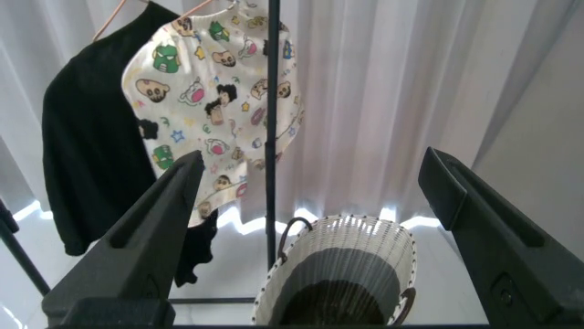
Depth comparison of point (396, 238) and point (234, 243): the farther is point (234, 243).
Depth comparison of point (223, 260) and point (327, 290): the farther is point (223, 260).
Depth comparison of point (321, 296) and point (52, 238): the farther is point (52, 238).
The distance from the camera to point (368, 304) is 0.92 m.
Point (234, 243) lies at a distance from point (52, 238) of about 0.82 m.
